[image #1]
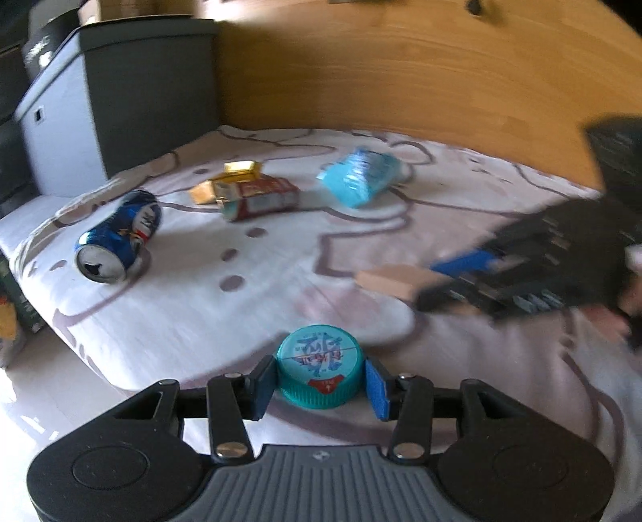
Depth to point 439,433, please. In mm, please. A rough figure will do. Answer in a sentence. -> Point 439,433 lies at roughly 128 mm from the camera.
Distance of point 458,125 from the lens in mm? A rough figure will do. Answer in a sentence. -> Looking through the camera, point 458,125 is about 474 mm away.
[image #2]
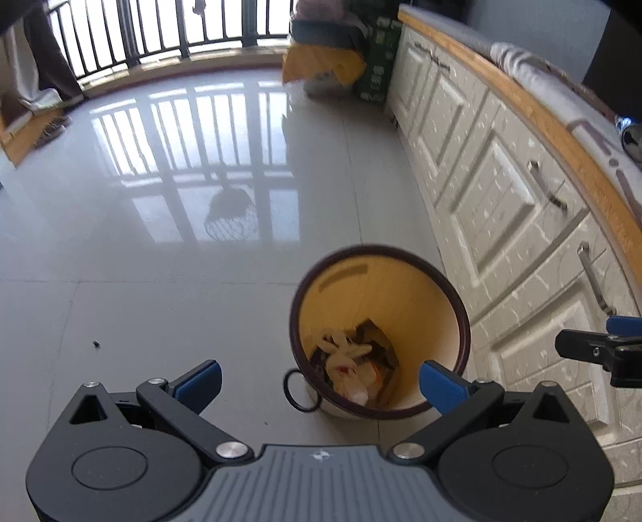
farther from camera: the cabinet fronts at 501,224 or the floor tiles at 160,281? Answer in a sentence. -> Between the cabinet fronts at 501,224 and the floor tiles at 160,281, the one lying at greater depth is the floor tiles.
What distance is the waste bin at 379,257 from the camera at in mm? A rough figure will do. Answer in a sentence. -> The photo places the waste bin at 379,257 at a depth of 443 mm.
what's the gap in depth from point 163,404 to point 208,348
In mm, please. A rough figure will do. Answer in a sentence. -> Point 208,348 is farther from the camera than point 163,404 by 527 mm.
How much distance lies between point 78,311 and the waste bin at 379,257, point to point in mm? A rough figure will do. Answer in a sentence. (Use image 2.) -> Measured in 3D, the distance from point 78,311 to the waste bin at 379,257 is 760 mm.
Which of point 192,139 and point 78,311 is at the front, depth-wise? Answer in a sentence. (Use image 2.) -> Of point 192,139 and point 78,311, the one in front from the camera's view is point 78,311.
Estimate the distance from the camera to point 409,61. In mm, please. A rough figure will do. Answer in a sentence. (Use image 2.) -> In camera coordinates, point 409,61 has a depth of 803 mm.
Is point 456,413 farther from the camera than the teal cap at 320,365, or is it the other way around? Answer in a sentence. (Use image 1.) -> Depth comparison of point 456,413 and the teal cap at 320,365: the farther is the teal cap at 320,365.
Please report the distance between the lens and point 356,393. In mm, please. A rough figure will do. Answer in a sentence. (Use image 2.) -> Point 356,393 appears at a camera distance of 464 mm.
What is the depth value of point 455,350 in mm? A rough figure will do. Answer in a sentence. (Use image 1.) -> The distance between the camera and point 455,350 comes out to 172 mm.
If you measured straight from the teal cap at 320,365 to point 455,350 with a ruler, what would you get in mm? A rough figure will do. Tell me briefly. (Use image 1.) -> Straight-line distance, the teal cap at 320,365 to point 455,350: 92 mm.
